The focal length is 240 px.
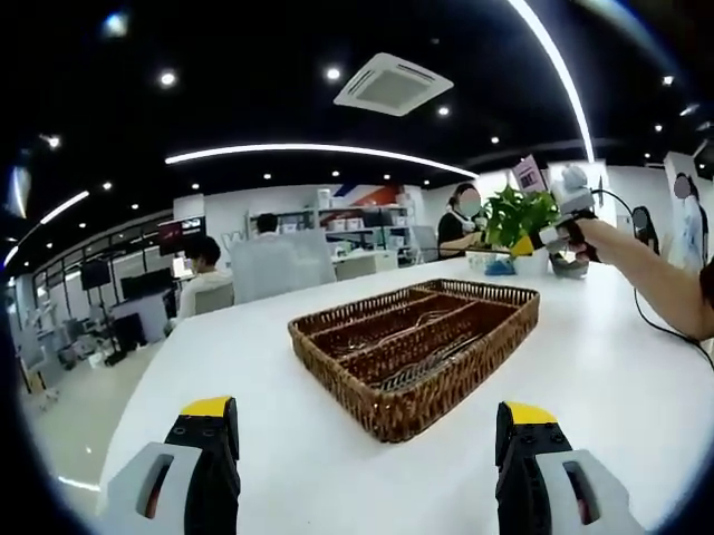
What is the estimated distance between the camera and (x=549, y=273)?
668 mm

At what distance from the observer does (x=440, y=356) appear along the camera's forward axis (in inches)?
11.03

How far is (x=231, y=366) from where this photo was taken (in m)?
0.31

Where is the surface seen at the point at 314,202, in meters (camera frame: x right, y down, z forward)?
(-1.347, -2.094, 5.274)

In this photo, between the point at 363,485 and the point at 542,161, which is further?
the point at 542,161

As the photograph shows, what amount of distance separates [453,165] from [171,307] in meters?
6.54

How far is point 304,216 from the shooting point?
5108 mm

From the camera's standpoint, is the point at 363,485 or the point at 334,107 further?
the point at 334,107

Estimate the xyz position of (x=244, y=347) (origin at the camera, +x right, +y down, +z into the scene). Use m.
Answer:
(-0.232, 0.106, 0.385)

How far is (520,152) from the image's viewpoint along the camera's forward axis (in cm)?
362.4

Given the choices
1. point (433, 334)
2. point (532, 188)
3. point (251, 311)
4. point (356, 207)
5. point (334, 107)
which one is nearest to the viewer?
point (433, 334)

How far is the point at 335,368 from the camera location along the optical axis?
0.20 m

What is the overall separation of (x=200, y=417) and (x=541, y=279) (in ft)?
2.68

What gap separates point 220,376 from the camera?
0.28 meters

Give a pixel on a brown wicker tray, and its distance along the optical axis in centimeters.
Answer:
(335, 368), 20.1 centimeters

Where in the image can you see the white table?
(625, 368)

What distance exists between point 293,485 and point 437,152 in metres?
5.17

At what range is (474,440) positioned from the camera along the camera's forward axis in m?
0.14

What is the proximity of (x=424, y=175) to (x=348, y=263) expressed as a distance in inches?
150.17
